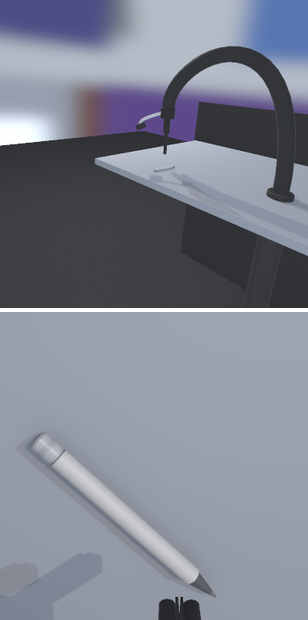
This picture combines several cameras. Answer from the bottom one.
Query: How far does the arm still need to advance before the fingertips are even with the pen? (Unit: mm)
Result: 57 mm
Query: Give me the side offset to the pen, measured from the fingertips. (Unit: mm)
Result: Left by 27 mm
Query: How far do you have to raise or lower the gripper, in its own frame, to point straight at the pen? (Unit: mm)
Result: Up by 5 mm
